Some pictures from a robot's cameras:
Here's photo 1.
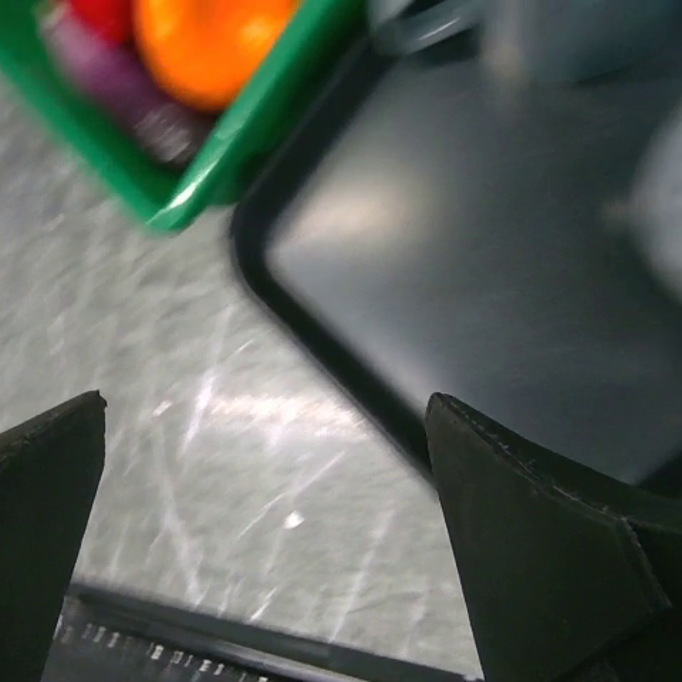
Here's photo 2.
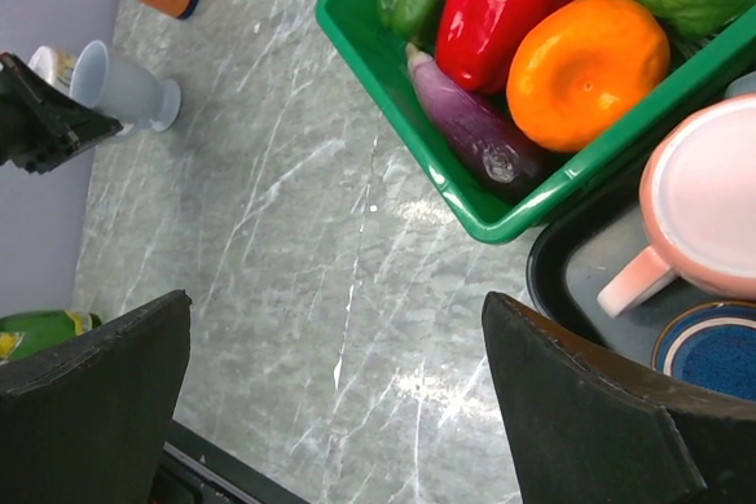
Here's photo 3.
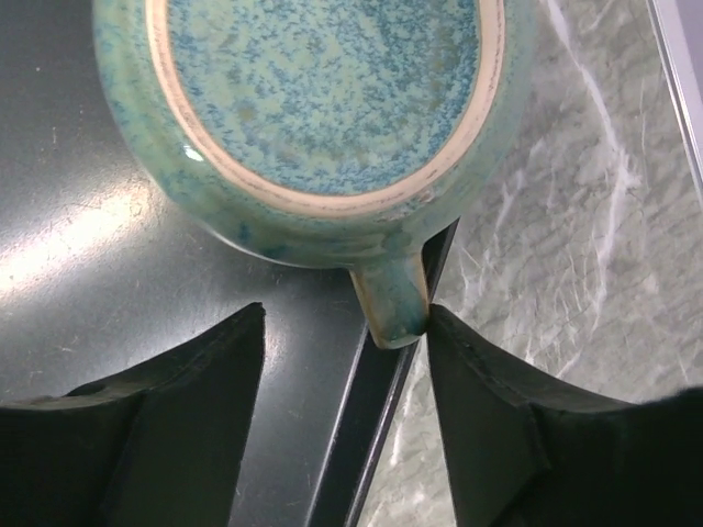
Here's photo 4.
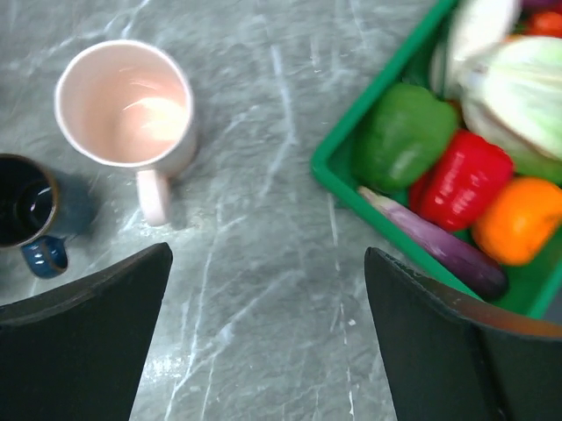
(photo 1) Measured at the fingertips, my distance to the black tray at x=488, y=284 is 15.9cm.
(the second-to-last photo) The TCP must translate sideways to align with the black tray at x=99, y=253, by 9.8cm left.
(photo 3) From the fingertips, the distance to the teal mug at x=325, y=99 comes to 8.1cm.
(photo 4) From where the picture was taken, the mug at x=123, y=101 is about 29.4cm away.
